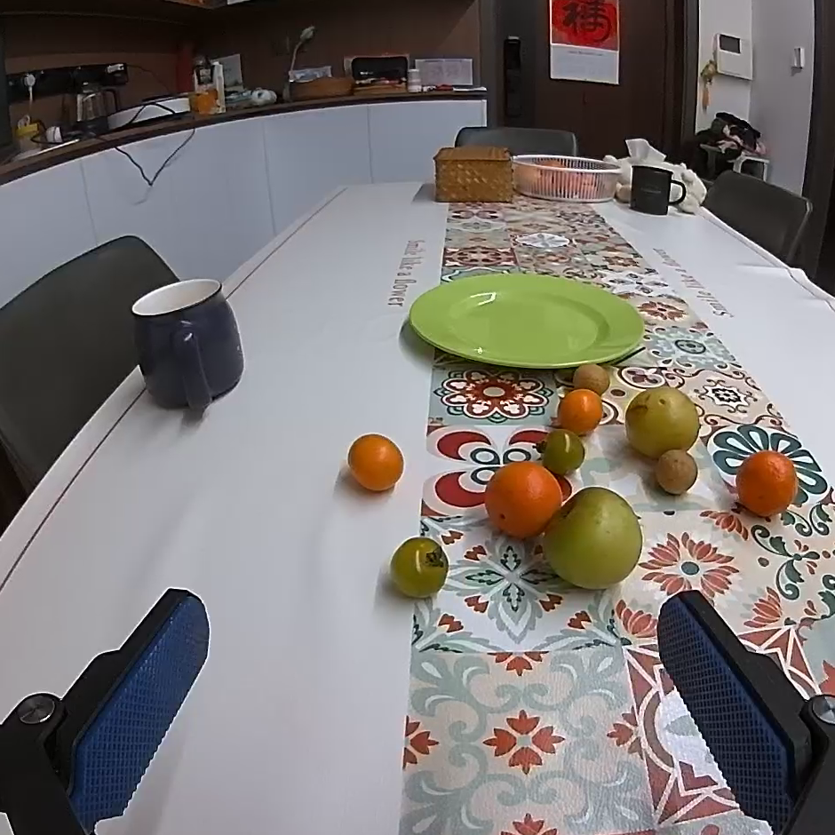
The large green apple at 594,535 less wide than 100 millimeters? -> Yes.
For this photo, is the black mug at 184,326 or the large green apple at 594,535 closer to the camera? -> The large green apple.
How long would a straight line from the black mug at 184,326 to the wicker box at 465,174 be? -> 808 millimeters.
Which would the camera see as farther away: the green plate at 495,318 or the wicker box at 465,174? -> The wicker box.
